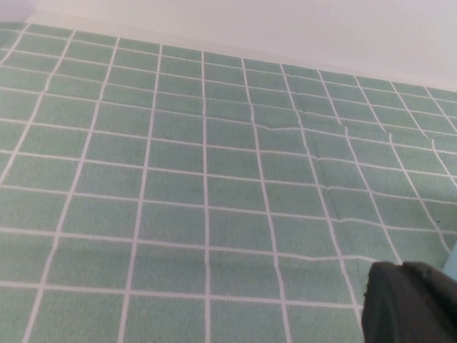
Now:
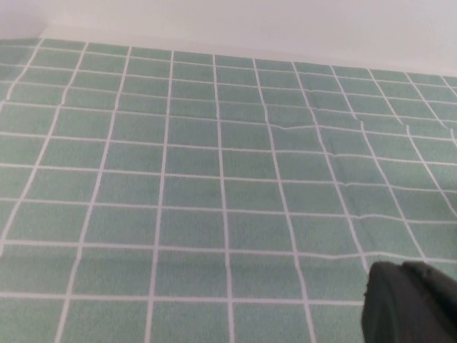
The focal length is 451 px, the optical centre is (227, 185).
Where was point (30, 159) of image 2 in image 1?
[10, 145]
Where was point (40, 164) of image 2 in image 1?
[19, 150]
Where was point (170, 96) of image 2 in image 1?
[157, 90]
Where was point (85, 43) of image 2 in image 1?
[72, 31]
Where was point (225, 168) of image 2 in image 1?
[209, 165]
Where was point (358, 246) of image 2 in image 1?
[337, 249]
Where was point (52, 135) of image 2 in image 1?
[33, 122]
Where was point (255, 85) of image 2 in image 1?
[243, 84]
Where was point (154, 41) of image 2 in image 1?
[143, 34]
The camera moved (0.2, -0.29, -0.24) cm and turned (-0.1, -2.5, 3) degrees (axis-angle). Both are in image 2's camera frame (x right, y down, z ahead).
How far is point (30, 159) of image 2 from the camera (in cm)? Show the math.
Same point in image 1: (10, 145)
Lens distortion: small
Corrected for the turn = (10, 145) rotated by (0.1, 2.5, -3) degrees = (32, 156)
Disparity in y = 156 - 159 = -3 px, too small to triangulate
Estimated depth ≈ 40.1 cm
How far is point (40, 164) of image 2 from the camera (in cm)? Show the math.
Same point in image 1: (19, 150)
Lens distortion: small
Corrected for the turn = (19, 150) rotated by (0.1, 2.5, -3) degrees = (41, 160)
Disparity in y = 160 - 164 = -4 px, too small to triangulate
Estimated depth ≈ 39.8 cm
